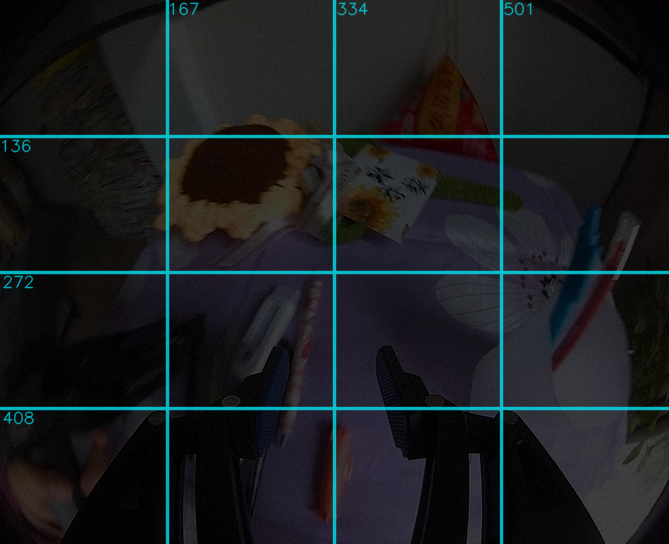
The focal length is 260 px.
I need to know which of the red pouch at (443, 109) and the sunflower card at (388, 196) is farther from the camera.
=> the red pouch
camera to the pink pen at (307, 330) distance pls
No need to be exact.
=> approx. 185 millimeters
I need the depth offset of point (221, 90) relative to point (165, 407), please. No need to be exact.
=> approx. 259 millimeters
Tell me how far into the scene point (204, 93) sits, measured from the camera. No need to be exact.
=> approx. 414 millimeters
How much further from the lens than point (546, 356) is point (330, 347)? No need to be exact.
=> approx. 109 millimeters
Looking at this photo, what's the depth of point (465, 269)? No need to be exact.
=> approx. 204 millimeters
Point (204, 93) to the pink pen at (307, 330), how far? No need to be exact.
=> approx. 595 millimeters
